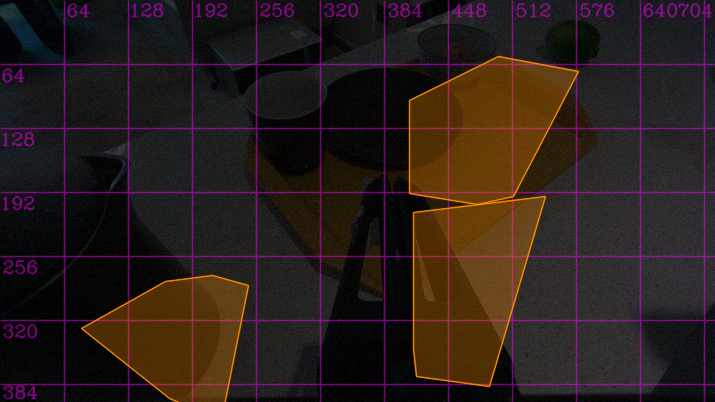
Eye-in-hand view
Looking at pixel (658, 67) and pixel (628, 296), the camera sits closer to pixel (628, 296).
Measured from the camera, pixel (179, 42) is 2013 mm away.
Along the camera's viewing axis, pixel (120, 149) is 489 mm out.
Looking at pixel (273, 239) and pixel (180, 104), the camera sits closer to pixel (273, 239).
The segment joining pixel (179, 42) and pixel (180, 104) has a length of 390 mm.
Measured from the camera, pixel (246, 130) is 510 mm away.
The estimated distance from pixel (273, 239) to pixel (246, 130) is 192 mm.
